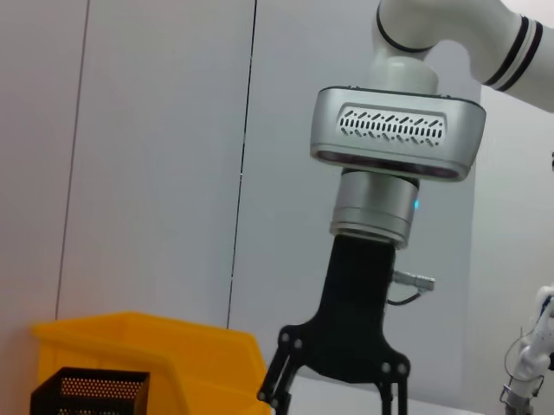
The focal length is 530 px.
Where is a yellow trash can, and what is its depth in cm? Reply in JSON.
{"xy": [206, 369], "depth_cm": 59.0}
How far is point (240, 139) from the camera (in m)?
0.957
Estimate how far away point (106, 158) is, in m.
0.652
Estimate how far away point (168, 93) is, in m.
0.757
